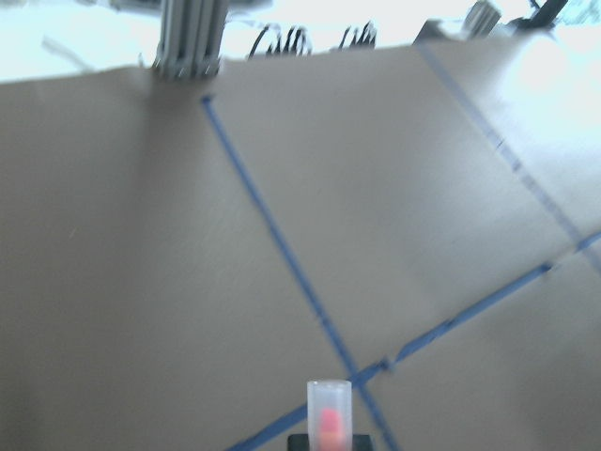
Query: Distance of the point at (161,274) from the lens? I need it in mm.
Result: about 375 millimetres
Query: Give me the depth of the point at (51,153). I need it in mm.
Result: about 404 millimetres
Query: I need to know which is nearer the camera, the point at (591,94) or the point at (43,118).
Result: the point at (43,118)
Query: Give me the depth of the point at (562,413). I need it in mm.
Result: about 427 millimetres
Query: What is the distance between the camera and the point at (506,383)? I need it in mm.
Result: about 425 millimetres
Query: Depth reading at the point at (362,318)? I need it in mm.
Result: about 413 millimetres
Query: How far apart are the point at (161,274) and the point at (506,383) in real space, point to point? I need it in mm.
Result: about 343 millimetres
